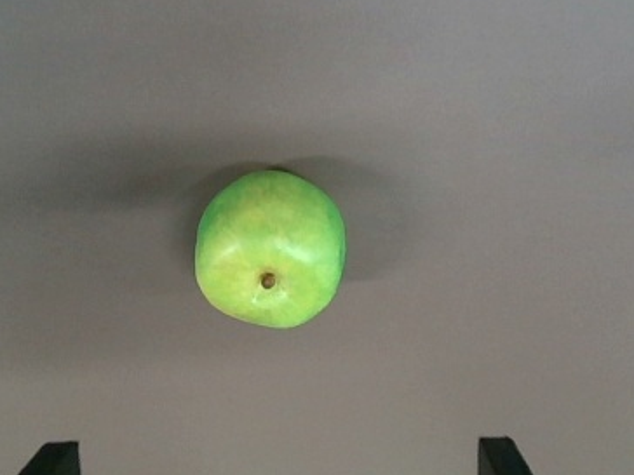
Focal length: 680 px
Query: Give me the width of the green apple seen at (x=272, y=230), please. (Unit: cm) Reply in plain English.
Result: The breadth of the green apple seen at (x=272, y=230) is about 7.4 centimetres.
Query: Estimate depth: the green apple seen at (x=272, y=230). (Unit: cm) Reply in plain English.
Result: The range from the camera to the green apple seen at (x=272, y=230) is 32.4 centimetres.
